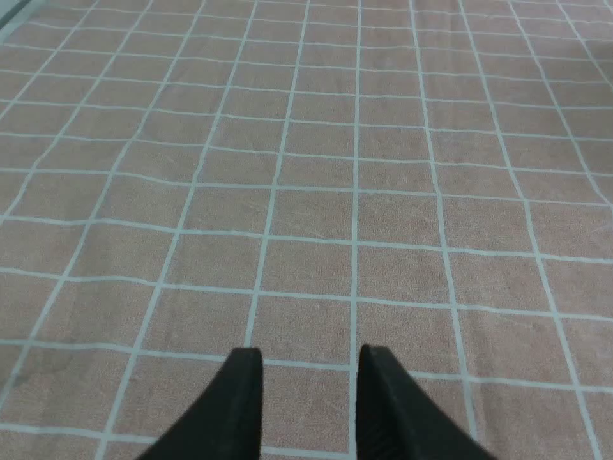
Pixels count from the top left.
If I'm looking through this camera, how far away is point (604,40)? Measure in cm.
50.6 cm.
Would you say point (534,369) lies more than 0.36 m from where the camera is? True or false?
False.
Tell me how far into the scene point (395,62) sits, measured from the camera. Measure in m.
0.463 m.
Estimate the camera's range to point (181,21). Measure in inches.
19.8 in.
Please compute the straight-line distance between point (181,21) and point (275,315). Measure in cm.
33.5 cm.
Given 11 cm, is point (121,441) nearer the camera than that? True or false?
False.
